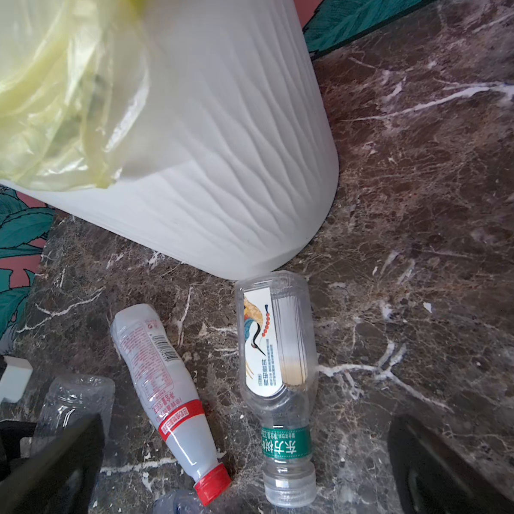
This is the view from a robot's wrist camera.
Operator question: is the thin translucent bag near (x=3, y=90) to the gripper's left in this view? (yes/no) yes
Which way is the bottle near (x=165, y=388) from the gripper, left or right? left
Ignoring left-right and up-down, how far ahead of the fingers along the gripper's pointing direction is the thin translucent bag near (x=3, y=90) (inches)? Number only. 2.4
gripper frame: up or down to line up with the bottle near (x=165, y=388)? down
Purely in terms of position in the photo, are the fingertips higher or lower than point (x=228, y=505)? higher
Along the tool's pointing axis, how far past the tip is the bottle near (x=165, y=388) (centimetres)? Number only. 14.0
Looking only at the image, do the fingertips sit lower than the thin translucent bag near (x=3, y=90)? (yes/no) yes
